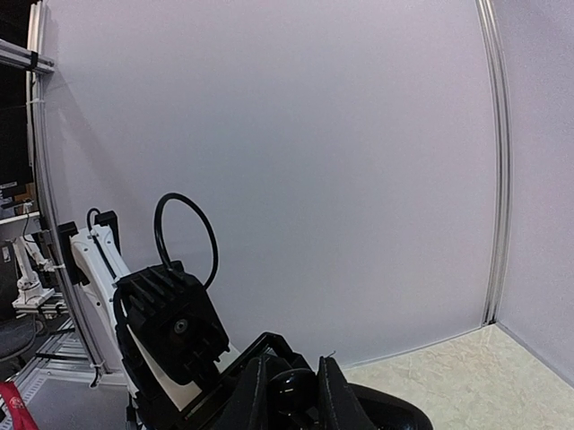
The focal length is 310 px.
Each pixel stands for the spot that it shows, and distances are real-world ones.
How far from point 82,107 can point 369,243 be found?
25.62 inches

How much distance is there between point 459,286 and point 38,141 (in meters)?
1.01

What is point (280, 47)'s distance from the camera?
51.5 cm

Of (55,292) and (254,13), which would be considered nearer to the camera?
(254,13)

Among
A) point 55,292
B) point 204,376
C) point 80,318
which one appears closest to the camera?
point 204,376

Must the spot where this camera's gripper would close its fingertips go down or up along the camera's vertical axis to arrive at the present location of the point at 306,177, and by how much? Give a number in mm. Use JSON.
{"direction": "up", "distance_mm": 120}

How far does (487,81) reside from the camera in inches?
22.11

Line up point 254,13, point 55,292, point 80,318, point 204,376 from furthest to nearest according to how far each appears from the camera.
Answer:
point 55,292, point 80,318, point 254,13, point 204,376

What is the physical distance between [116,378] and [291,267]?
51.0 cm

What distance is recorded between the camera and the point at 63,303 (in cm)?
93.5

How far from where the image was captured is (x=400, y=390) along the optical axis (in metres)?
0.50

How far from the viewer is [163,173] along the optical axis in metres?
0.54

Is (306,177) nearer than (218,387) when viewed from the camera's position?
No

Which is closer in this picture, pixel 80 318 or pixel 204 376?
pixel 204 376

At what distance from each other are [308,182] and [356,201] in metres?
0.10

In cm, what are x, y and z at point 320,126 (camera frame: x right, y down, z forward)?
(6.0, -16.2, 55.2)

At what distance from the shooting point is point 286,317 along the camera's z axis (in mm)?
622

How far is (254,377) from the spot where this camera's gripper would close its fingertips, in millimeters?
19

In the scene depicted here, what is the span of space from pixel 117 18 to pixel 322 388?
691mm

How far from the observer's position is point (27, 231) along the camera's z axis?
2.226ft

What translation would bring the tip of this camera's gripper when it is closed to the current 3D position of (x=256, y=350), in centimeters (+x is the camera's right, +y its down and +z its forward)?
(-2.1, 3.1, 8.0)

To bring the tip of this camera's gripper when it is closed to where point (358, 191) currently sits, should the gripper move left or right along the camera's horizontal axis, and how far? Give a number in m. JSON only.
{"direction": "right", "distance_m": 0.135}

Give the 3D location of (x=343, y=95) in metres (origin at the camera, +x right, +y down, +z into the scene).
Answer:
(0.104, -0.224, 0.544)

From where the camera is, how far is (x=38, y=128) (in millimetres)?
476

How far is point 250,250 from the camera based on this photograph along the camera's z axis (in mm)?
586

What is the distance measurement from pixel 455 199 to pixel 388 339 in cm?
36.1

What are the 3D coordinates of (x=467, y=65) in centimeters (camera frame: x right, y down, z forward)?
(40.3, -33.3, 55.1)
